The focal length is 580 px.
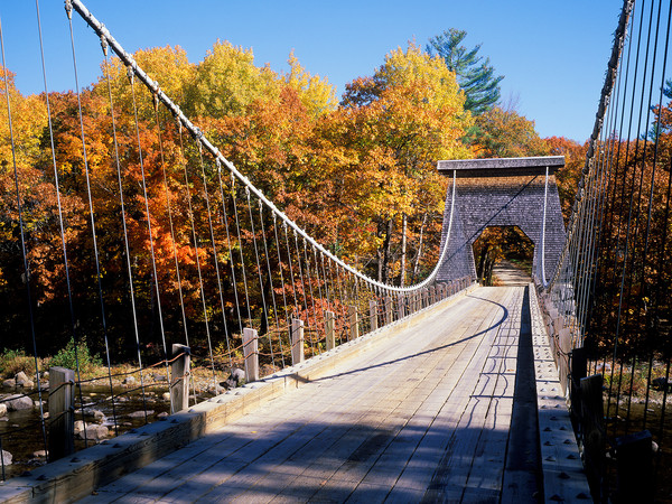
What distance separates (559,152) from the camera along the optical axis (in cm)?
3572

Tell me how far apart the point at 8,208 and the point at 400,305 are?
12.7 metres

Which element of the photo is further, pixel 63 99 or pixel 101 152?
pixel 63 99

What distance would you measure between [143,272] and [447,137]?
11.5 meters

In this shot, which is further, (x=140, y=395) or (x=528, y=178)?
(x=528, y=178)

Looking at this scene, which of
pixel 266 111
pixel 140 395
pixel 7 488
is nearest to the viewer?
pixel 7 488

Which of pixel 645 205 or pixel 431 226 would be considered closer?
pixel 645 205

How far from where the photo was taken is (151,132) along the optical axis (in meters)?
18.2

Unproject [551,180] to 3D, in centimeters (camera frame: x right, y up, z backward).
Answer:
(870, 287, -2347)

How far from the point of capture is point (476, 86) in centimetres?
4075

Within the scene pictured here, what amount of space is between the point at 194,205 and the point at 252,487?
15953 millimetres

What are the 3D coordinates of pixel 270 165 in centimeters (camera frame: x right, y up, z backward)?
(-198, 262, -1756)

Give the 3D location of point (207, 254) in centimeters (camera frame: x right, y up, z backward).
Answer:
(-404, -9, -1831)

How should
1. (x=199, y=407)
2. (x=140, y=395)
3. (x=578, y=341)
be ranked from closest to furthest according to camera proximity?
(x=199, y=407), (x=578, y=341), (x=140, y=395)

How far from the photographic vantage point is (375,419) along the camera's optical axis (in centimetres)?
394

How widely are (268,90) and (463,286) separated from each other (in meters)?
13.8

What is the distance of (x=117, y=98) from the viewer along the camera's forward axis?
28172 millimetres

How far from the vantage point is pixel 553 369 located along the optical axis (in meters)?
5.09

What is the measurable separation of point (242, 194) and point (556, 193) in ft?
41.4

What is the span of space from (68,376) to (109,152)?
55.5 feet

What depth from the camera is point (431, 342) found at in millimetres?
8562

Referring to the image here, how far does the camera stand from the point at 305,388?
500cm

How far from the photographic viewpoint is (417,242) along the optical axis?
87.9 ft
